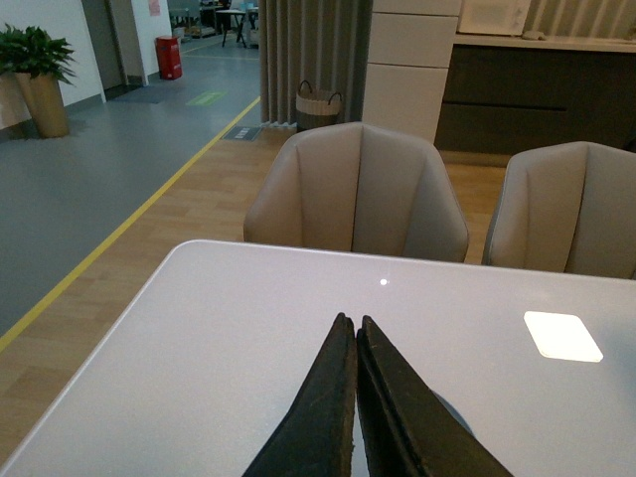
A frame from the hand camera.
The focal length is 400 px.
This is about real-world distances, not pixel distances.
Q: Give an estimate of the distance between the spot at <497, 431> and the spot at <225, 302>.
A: Around 42.0 cm.
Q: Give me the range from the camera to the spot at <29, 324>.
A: Its depth is about 155.7 cm.
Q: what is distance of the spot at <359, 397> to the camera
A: Somewhere near 8.6 cm.
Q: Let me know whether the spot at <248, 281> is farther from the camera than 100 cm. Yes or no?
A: no
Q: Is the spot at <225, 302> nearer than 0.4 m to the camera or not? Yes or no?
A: no
